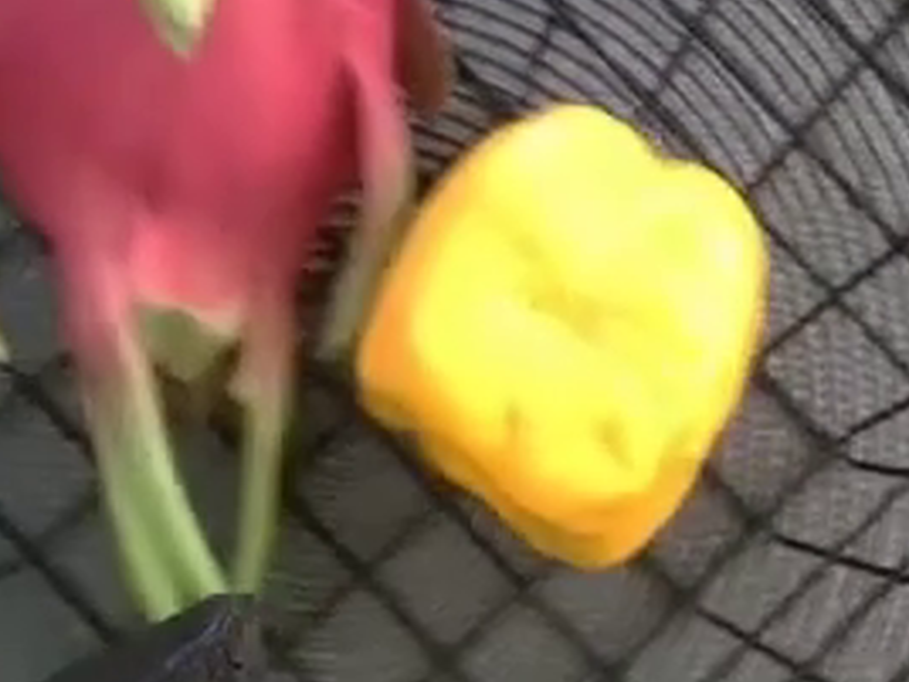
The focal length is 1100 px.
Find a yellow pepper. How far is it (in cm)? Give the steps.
Pixel: (557, 354)
Edge pixels: (474, 494), (661, 156)
Apparent span = √((661 - 474)² + (494 - 156)²) = 386 px
True span ≈ 7.5 cm
Distance from the camera = focal length × true span / apparent span = 1100 × 7.5 / 386 = 21.4 cm
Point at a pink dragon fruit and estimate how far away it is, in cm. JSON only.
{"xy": [181, 49], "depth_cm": 18.1}
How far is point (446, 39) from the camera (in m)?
0.254
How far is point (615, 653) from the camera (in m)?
0.263
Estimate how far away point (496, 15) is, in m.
0.275
